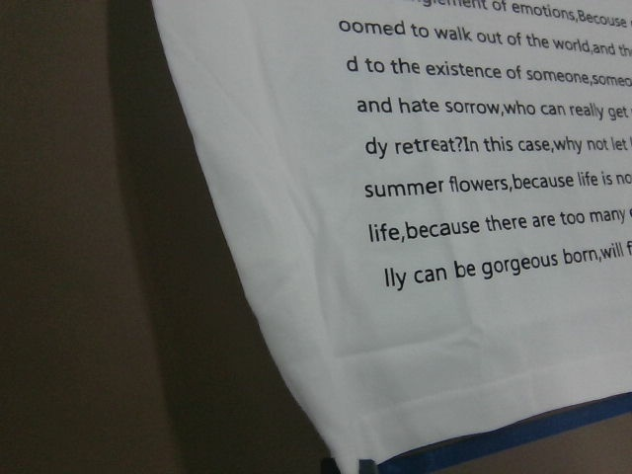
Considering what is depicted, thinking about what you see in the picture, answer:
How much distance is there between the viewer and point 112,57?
7.95 inches

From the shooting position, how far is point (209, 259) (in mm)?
199

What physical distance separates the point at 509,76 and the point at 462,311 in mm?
143

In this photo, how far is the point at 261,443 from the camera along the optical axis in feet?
0.63

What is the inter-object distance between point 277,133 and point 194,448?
0.14 m

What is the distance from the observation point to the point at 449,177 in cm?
24.3

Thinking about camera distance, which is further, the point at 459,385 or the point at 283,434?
the point at 459,385

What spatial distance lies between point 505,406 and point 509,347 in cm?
2.9

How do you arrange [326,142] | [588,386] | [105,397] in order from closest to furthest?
[105,397] < [326,142] < [588,386]

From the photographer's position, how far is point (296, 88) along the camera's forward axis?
0.731ft

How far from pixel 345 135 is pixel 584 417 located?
195mm

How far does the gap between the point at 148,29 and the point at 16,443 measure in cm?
17.9

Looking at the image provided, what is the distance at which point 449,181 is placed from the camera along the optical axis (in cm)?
24.2

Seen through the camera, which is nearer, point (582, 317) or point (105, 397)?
point (105, 397)

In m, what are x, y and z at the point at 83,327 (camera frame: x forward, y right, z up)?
(0.179, -0.091, -0.034)

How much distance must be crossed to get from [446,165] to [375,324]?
0.307 ft

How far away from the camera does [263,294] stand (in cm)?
18.3

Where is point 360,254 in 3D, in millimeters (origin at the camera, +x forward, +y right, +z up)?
(219, 21, -7)

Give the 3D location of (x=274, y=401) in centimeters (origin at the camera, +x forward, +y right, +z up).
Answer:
(19.7, -1.8, -6.9)

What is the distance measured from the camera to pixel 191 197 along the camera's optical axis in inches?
7.93

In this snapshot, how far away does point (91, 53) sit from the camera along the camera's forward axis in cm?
19.9

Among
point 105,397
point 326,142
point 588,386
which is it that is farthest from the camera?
point 588,386

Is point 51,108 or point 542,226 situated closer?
point 51,108
